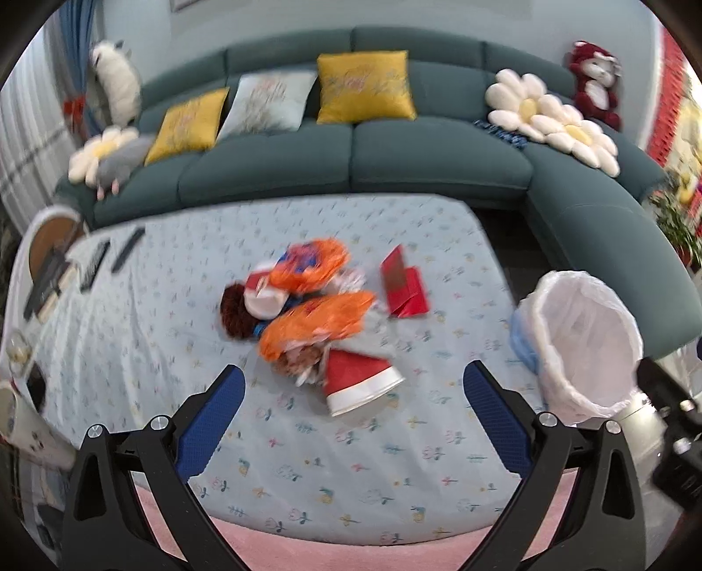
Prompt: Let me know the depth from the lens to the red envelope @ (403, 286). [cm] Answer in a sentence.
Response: Relative to the camera, the red envelope @ (403, 286) sits at a depth of 34.2 cm.

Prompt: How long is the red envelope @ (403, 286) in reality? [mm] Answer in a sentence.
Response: The real-world length of the red envelope @ (403, 286) comes to approximately 97 mm.

